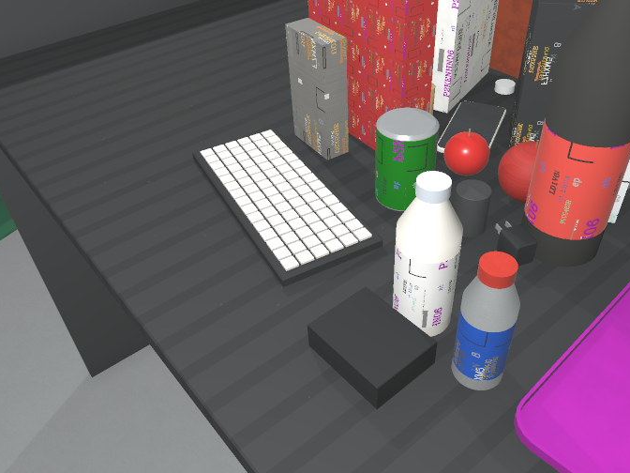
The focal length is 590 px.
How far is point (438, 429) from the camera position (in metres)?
0.509

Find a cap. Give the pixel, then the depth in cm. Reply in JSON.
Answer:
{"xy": [504, 86], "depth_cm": 95.1}

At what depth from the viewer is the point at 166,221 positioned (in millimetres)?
750

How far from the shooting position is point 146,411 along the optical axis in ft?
5.380

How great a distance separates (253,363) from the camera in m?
0.574

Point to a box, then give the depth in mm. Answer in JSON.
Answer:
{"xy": [319, 86], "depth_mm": 773}

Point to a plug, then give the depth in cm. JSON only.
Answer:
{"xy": [517, 243], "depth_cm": 63.7}

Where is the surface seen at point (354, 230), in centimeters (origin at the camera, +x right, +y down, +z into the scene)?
(4.7, -0.7, 69.4)

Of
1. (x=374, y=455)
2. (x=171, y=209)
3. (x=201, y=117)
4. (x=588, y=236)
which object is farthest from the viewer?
(x=201, y=117)

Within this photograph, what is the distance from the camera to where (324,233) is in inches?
27.17

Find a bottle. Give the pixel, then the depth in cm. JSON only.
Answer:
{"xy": [487, 323], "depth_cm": 47.8}

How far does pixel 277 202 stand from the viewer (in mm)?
741

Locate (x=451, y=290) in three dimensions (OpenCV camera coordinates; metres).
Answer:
(0.130, 0.051, 0.557)

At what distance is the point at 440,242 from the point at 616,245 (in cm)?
29.0

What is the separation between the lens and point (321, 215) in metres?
0.716

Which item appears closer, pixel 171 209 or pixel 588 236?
pixel 588 236

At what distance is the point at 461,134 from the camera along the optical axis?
77.0cm

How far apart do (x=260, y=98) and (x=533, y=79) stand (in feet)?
1.462

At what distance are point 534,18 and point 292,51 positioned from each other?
0.311 m

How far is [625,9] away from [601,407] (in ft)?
1.120
